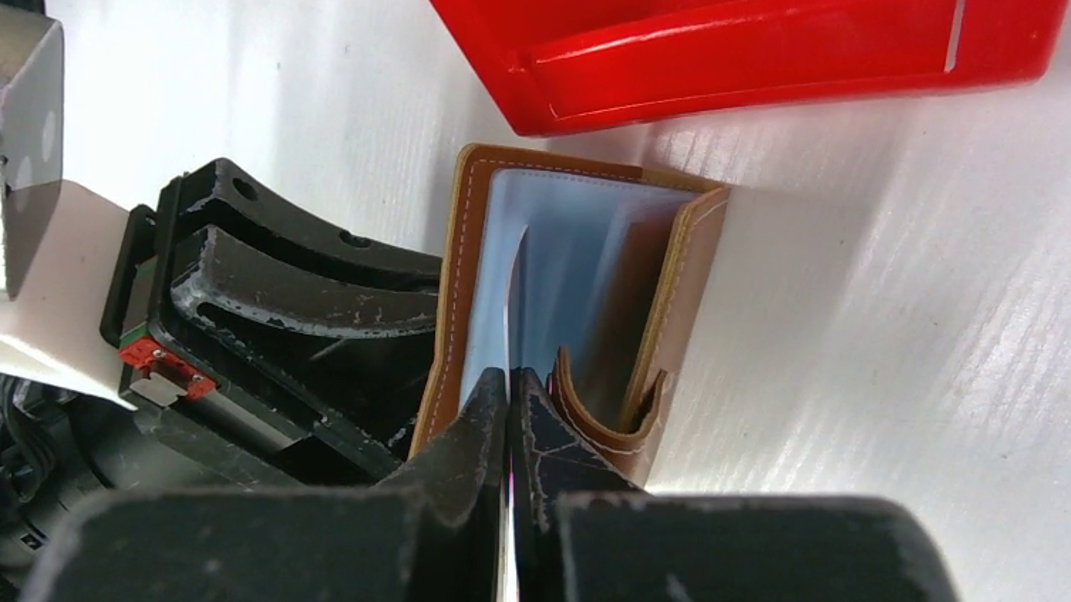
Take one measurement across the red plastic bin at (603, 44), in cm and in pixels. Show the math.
Physical size ≈ 12.0 cm
Edge pixels: (462, 50), (1051, 50)
Size in pixels = 1051 - 462 = 589 px
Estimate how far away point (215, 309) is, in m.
0.132
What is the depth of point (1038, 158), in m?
0.140
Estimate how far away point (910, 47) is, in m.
0.121
